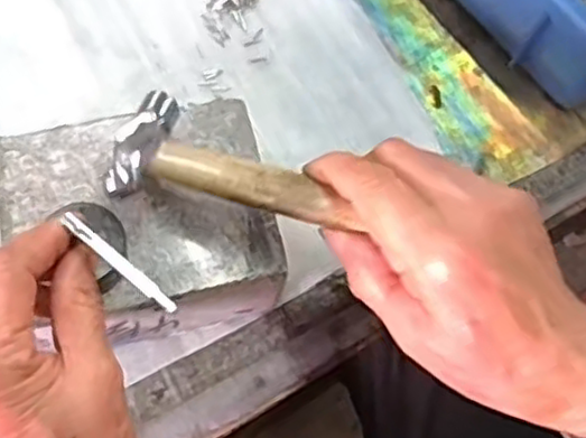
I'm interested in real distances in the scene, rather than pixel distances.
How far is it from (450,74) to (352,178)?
0.691 feet

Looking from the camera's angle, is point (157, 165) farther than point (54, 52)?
No

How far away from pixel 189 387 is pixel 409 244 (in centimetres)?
14.9

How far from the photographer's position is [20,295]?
9.82 inches

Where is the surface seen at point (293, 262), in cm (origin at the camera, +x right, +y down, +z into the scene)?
(-0.1, 2.3, 41.6)

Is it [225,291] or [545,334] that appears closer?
[545,334]

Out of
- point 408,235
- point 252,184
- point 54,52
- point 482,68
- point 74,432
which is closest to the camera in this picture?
point 74,432

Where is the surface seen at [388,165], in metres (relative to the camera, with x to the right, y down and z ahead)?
(0.037, -0.022, 0.308)

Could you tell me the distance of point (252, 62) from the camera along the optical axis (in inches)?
18.35

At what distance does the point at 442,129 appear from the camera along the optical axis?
0.472m

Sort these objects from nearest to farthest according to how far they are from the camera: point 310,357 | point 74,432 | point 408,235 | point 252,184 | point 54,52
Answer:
1. point 74,432
2. point 408,235
3. point 252,184
4. point 310,357
5. point 54,52

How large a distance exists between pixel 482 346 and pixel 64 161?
0.666 feet

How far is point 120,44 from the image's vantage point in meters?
0.450

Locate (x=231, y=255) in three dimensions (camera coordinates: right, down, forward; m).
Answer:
(-0.029, 0.017, 0.349)

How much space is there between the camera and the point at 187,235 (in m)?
0.350

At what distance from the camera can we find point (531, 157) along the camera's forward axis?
0.471 metres

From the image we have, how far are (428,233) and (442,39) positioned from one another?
0.826 ft

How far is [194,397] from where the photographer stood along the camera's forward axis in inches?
14.74

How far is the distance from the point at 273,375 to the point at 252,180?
0.117 metres

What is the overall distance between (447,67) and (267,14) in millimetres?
119

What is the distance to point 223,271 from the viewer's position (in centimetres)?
34.5

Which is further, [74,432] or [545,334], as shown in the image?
[545,334]

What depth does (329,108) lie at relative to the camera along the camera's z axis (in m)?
0.462
